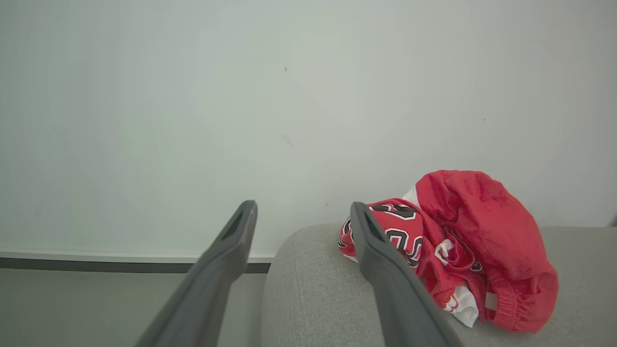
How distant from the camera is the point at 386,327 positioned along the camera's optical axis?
6.7 centimetres

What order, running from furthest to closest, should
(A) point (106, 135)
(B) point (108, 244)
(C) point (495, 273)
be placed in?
(B) point (108, 244) > (A) point (106, 135) > (C) point (495, 273)

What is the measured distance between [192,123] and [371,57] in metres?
0.437

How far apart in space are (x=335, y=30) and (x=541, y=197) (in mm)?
883

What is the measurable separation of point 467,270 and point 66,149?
0.809 metres

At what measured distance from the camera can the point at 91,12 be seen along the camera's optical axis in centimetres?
45.5

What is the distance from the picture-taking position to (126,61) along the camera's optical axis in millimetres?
493

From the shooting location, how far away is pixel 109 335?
19.30 inches

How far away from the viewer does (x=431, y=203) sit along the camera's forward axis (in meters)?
0.295

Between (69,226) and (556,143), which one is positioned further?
(556,143)

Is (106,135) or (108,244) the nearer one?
(106,135)

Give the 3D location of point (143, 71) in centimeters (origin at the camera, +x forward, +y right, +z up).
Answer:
(50.4, -34.9, 21.6)

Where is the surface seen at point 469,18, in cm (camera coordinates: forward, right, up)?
(55.3, 36.8, 35.5)

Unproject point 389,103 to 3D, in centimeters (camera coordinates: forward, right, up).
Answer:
(60.2, 19.8, 17.2)

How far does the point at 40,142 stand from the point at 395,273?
2.602 feet

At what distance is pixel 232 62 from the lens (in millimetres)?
523

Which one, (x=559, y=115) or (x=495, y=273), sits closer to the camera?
(x=495, y=273)

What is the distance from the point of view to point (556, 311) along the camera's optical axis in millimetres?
257

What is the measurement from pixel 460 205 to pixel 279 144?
424 millimetres

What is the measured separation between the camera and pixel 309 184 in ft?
2.141

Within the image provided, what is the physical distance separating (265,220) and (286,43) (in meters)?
0.444

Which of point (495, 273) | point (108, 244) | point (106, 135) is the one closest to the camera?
point (495, 273)

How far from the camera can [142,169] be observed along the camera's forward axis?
575 millimetres
